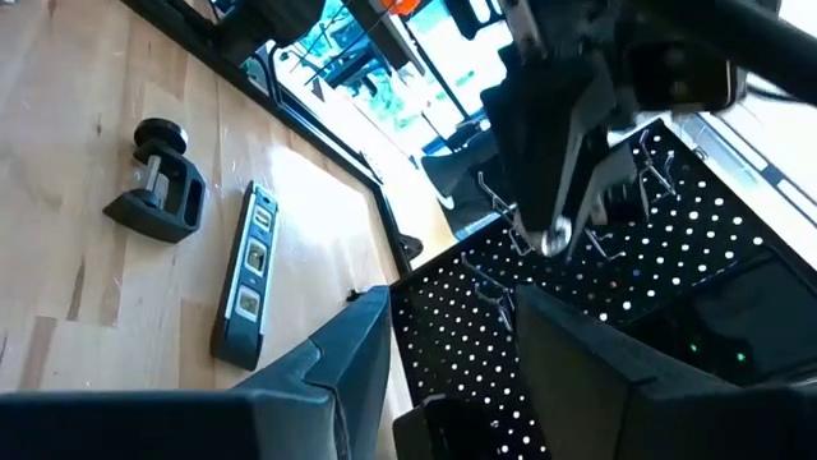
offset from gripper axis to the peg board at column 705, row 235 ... 26.9 cm right / 8.9 cm down
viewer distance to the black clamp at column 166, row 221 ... 32.3 cm
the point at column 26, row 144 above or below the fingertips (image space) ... above
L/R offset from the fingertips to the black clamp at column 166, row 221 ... 20.8 cm left
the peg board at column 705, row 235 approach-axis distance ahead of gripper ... 27.6 cm
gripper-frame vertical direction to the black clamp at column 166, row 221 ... down
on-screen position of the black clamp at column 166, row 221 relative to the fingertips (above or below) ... above
